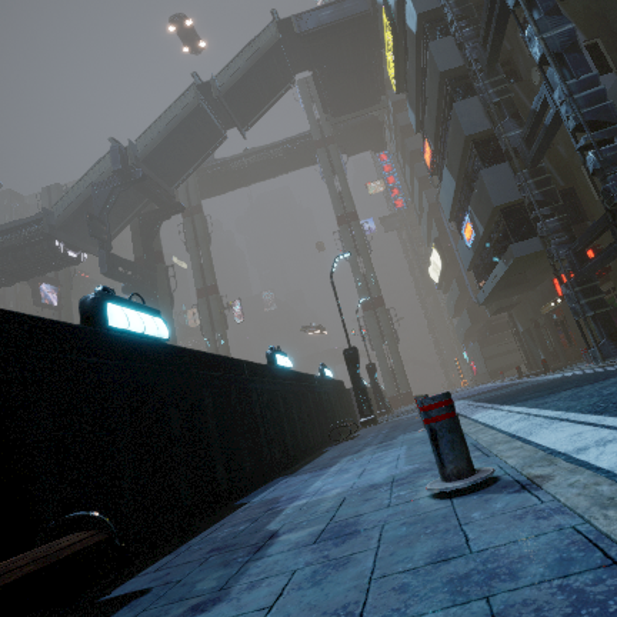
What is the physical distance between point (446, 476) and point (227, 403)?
164 inches

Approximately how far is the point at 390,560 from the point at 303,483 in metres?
3.98

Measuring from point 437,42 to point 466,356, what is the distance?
36328mm

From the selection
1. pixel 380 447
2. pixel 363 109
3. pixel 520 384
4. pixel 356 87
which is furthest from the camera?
pixel 363 109

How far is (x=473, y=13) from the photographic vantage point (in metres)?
15.8

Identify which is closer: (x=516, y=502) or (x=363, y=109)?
(x=516, y=502)

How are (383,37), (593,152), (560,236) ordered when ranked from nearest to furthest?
1. (593,152)
2. (560,236)
3. (383,37)

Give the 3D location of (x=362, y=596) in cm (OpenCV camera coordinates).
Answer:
(21, 107, 180)

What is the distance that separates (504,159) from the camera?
16.1 metres

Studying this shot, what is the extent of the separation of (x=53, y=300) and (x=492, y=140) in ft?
149

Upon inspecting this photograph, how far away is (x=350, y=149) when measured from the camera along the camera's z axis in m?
51.8

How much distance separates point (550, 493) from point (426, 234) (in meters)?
50.2

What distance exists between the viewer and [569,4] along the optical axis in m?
13.0

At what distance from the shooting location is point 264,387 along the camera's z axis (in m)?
8.45

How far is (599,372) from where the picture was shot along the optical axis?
10.2m

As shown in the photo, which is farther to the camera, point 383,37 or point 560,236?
point 383,37

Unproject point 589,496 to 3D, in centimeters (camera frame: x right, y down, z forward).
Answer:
(125, 83, 200)

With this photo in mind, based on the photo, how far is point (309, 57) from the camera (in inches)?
1299

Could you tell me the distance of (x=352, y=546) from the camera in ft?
8.19

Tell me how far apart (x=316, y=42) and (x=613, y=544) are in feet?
116

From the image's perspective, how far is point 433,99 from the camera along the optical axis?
19.2 metres

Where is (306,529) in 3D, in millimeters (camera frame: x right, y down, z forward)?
(6, 1478, 3253)

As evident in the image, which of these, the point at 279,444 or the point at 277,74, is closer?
the point at 279,444
